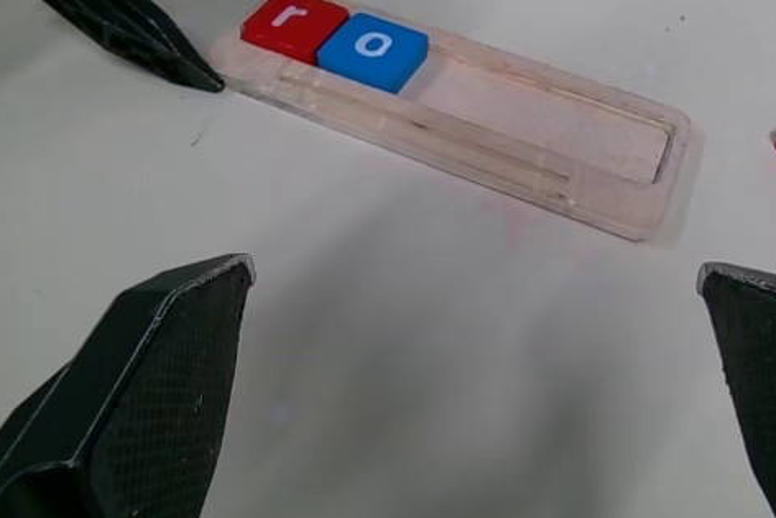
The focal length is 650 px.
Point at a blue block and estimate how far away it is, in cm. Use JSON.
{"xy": [374, 51], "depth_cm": 22.9}
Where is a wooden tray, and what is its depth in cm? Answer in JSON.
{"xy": [586, 150], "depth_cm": 21.3}
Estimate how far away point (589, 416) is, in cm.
16.7
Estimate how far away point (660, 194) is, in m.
0.20
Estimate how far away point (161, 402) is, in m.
0.07
